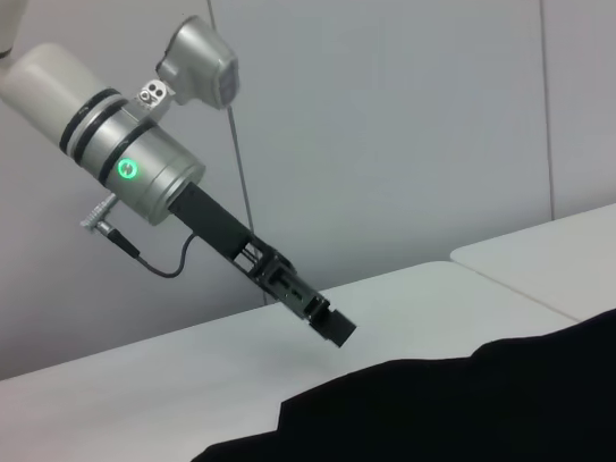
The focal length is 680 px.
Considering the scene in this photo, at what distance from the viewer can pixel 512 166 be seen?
2.926 ft

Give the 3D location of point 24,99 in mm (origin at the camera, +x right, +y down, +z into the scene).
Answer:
(-186, -87, 451)

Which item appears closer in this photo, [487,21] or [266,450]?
[266,450]

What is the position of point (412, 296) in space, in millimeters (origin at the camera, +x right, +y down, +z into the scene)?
(111, 70, 736)

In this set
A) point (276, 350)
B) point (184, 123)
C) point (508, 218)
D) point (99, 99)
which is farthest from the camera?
point (508, 218)

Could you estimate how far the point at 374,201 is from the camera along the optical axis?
86.0cm

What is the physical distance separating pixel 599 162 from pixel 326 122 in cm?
38.3

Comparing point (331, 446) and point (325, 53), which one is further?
point (325, 53)

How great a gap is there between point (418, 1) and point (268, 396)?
0.49 m

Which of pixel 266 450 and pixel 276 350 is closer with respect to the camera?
pixel 266 450

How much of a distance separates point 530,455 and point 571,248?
402 mm

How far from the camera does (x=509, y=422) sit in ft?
1.58

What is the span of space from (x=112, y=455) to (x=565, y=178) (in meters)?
0.67

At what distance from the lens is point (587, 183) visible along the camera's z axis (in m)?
0.93

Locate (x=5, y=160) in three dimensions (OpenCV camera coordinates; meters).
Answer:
(-0.322, -0.075, 0.731)

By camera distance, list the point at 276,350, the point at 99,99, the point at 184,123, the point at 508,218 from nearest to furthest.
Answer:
1. the point at 99,99
2. the point at 276,350
3. the point at 184,123
4. the point at 508,218

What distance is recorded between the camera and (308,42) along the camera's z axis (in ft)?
2.57

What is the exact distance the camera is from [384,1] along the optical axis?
791 millimetres

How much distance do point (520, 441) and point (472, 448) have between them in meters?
0.03

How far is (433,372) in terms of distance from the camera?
56.6 cm

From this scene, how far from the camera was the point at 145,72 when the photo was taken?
2.464 feet

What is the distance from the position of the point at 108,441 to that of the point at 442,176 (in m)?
0.52

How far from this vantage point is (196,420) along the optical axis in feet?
1.85
